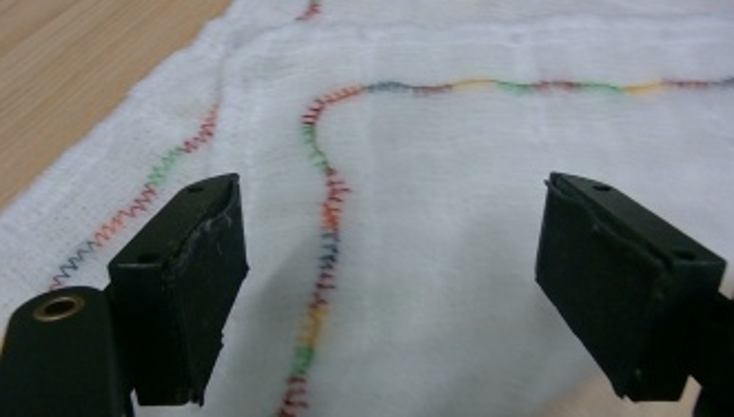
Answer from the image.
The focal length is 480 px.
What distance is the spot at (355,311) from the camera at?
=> 106 millimeters
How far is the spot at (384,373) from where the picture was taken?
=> 101 millimeters
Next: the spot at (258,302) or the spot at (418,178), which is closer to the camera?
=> the spot at (258,302)
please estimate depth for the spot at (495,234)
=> 126 millimeters
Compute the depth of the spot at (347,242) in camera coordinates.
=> 115 millimeters
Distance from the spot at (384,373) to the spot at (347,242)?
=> 31 millimeters
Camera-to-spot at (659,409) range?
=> 115 millimeters
